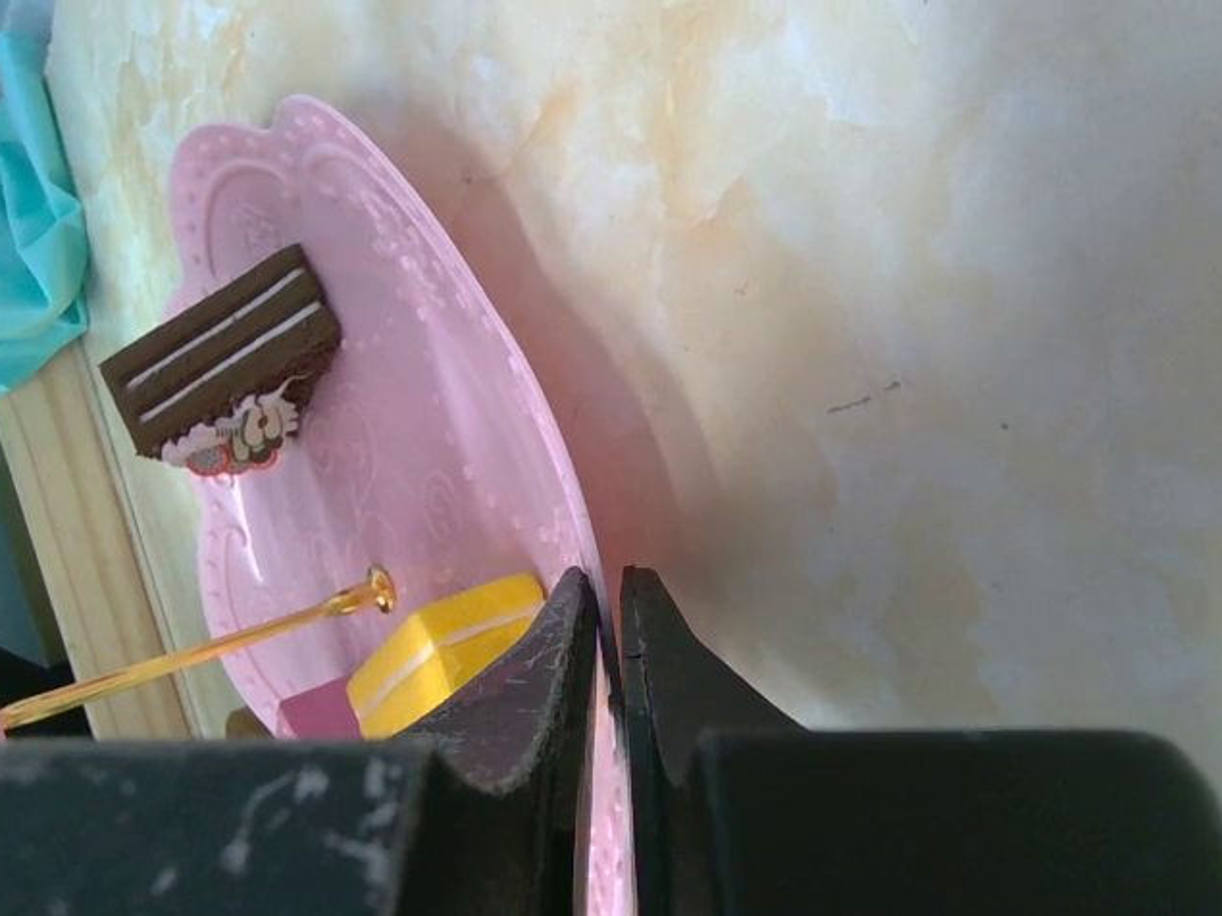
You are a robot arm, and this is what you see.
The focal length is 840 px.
Q1. Which one is more distant from the lens: the brown cake slice or the yellow cake block?
A. the brown cake slice
B. the yellow cake block
A1. A

Q2. I need the width of the brown cake slice.
A. 3 cm
B. 13 cm
C. 4 cm
D. 8 cm
A2. C

Q3. what length is the brown cake slice
A. 4 cm
B. 7 cm
A3. B

